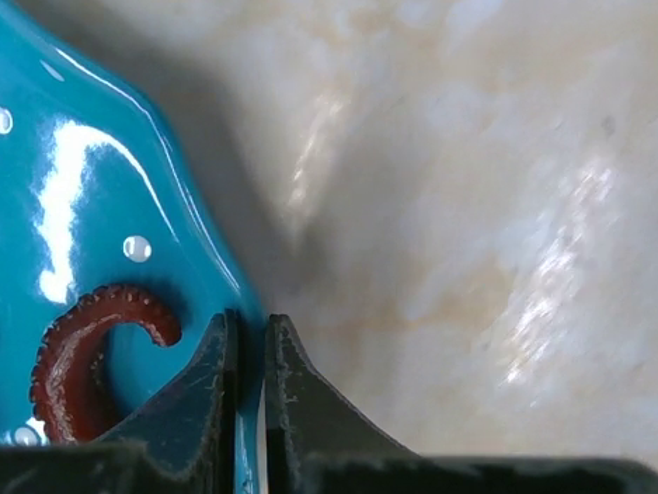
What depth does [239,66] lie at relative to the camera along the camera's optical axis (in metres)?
0.14

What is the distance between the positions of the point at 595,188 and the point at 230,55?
0.292 ft

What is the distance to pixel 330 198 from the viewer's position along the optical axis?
5.87 inches

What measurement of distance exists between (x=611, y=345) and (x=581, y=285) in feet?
0.05

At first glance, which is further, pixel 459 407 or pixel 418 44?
pixel 459 407

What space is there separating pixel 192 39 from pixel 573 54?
0.09 m

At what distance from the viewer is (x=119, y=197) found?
5.73 inches

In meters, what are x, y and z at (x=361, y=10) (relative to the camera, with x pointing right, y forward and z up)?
(0.007, 0.137, 0.053)

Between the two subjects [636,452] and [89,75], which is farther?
[636,452]

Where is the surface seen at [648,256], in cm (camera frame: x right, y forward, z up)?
(7.1, 14.2, -0.2)

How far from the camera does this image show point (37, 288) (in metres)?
0.15

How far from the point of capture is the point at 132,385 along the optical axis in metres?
0.16

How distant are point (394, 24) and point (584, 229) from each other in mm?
63

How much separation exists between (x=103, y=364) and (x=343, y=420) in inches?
3.66

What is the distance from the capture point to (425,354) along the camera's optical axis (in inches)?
6.13

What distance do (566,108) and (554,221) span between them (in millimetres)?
25

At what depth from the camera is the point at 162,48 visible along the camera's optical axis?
0.14m

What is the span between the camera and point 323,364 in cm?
16.0

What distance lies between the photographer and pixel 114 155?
5.63 inches

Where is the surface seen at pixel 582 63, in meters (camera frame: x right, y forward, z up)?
(0.054, 0.134, 0.039)
